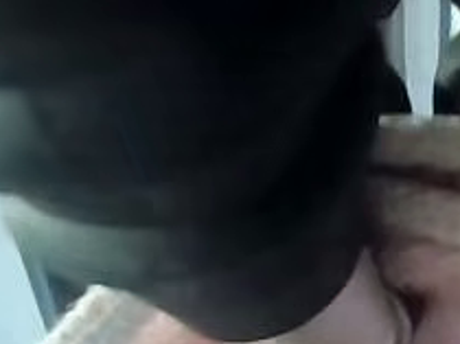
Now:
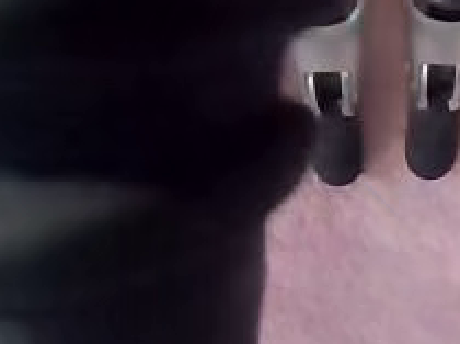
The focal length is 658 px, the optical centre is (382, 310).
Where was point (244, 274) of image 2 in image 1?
on the gripper
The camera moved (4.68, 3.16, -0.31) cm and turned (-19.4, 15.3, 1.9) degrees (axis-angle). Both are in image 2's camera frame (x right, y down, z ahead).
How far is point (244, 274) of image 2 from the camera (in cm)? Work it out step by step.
In image 1: it moves with the camera, so can't triangulate
Depth ≈ 6.3 cm
